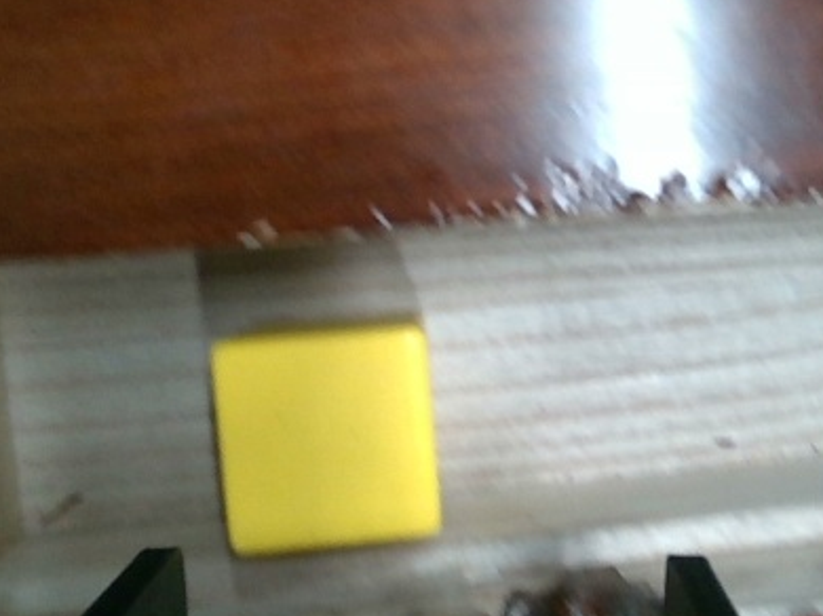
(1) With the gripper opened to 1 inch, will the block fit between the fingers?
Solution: No
